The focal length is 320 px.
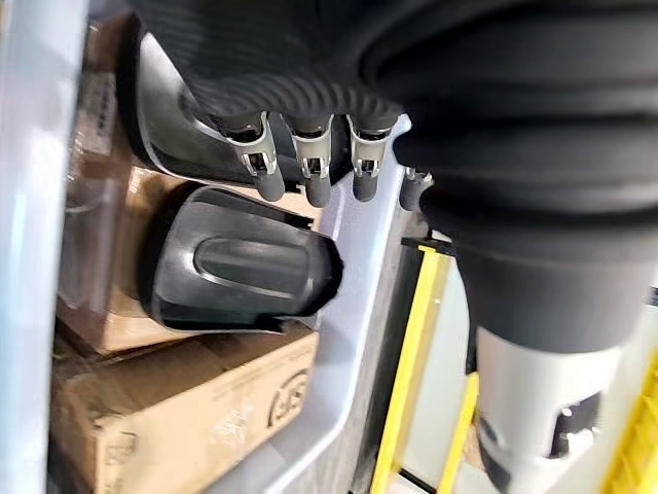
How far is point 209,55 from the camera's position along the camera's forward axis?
2.77 inches

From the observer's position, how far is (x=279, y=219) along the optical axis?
1.174ft

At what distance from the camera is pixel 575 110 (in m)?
0.043

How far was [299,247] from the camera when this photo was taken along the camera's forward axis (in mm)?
394

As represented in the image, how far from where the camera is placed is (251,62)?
0.232ft

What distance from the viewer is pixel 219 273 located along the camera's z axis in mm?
323

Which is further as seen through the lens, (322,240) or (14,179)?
(322,240)

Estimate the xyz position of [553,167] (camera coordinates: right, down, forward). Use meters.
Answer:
(0.030, -0.014, 0.045)

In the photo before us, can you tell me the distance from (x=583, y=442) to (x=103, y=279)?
0.319 meters

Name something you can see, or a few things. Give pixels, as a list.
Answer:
- cardboard carton (176, 396)

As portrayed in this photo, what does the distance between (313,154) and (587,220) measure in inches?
4.90

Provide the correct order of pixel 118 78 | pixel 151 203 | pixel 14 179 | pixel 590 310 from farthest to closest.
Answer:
pixel 151 203
pixel 118 78
pixel 14 179
pixel 590 310

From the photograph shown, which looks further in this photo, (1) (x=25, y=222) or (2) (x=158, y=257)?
(2) (x=158, y=257)

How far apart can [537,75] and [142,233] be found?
0.289 metres

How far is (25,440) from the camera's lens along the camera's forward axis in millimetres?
165

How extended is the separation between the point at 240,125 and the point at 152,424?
26.7 centimetres

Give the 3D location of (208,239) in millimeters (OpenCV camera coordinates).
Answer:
(-120, -25, 302)

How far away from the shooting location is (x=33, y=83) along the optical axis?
132mm
